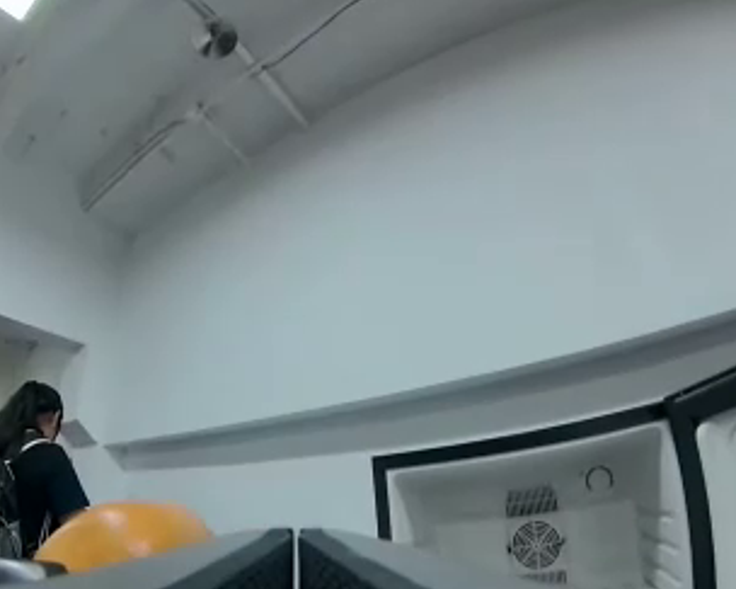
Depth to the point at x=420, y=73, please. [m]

1.824 metres

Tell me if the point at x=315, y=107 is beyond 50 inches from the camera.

yes

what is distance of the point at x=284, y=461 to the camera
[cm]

137.8 centimetres

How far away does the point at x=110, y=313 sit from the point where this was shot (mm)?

2191 millimetres

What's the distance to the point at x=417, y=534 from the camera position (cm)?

51.5 centimetres

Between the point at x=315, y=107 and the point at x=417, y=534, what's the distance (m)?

2.119 metres

